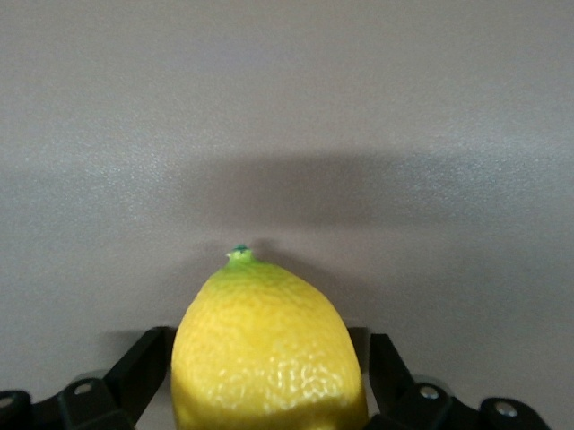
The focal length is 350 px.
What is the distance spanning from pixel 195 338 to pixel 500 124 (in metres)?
0.142

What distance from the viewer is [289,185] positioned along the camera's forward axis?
5.48 inches

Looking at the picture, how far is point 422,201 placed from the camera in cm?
14.3

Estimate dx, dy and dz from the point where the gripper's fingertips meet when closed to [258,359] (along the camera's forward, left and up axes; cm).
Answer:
(-7.0, -0.2, 2.4)

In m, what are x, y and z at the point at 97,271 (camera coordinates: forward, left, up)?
(0.138, 0.077, -0.021)

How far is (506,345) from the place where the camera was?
152 millimetres

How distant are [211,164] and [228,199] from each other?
1.5 cm

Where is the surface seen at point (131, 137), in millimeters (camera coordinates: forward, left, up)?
(134, 61, 31)

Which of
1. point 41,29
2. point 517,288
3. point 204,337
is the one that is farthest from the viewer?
point 517,288

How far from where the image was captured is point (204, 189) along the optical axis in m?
0.137

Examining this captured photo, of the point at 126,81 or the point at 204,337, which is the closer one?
the point at 204,337

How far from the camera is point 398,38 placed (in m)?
0.136

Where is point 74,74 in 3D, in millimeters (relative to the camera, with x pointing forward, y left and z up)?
(130, 81, 54)

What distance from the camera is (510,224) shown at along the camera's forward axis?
0.147m

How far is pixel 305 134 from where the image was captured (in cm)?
13.8

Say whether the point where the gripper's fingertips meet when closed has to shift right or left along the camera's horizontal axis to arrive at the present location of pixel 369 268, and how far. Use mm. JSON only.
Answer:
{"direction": "right", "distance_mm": 43}

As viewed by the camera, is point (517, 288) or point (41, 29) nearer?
point (41, 29)

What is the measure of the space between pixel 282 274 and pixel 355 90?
0.255ft

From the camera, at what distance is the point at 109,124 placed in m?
0.133

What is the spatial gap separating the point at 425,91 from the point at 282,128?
0.196 ft

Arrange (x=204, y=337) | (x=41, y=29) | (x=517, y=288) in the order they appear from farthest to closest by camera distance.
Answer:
(x=517, y=288), (x=41, y=29), (x=204, y=337)

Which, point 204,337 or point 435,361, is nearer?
point 204,337

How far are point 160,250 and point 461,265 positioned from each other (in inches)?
4.94

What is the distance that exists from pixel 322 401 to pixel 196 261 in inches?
2.86

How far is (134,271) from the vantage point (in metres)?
0.139

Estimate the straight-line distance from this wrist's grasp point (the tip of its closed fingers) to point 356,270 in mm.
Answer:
59
